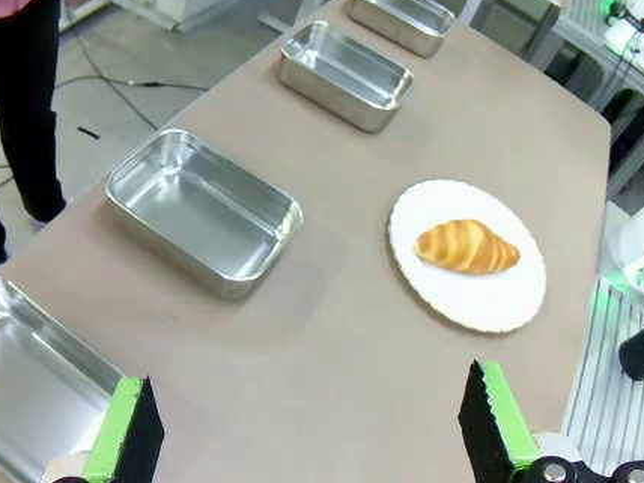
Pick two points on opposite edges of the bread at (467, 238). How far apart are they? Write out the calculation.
Actual span ≈ 6.6 cm
Opposite edges: (467, 218), (467, 273)
Span in pixels = 273 - 218 = 55 px
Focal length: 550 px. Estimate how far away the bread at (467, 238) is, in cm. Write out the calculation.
Distance = focal length · actual span / span in pixels = 550 · 6.6 / 55 = 66.0 cm
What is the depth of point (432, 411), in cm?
52.6
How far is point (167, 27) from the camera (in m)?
2.196
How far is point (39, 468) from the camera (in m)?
0.408
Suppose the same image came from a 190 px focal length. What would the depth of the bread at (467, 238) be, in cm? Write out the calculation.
Distance = focal length · actual span / span in pixels = 190 · 6.6 / 55 = 22.8 cm
